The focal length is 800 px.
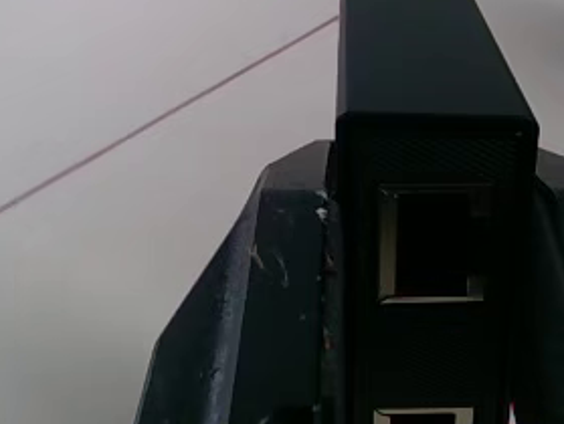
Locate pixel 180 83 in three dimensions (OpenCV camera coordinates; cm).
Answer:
(-3.2, -4.1, 25.1)

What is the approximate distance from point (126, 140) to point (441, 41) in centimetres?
15.1

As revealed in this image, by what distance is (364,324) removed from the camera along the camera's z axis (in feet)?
0.274

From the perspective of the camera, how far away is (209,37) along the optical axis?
27.2 centimetres

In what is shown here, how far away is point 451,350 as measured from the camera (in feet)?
0.275

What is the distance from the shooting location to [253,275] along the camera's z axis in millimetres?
66

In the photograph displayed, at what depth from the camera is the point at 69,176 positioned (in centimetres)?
21.8

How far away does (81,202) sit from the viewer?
210 mm

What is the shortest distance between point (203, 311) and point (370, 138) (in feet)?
0.075

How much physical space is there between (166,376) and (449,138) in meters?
0.034

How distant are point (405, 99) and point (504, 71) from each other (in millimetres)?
14

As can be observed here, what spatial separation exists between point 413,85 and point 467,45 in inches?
0.58

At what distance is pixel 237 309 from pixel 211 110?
0.182 meters

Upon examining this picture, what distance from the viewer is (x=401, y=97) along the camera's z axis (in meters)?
0.078

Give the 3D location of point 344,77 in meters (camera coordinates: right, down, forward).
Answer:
(0.007, -0.014, 0.085)

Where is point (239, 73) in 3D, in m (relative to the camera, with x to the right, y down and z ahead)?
(-0.014, -0.045, 0.256)

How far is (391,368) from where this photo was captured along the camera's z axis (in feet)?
0.281

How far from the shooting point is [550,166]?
0.270 ft
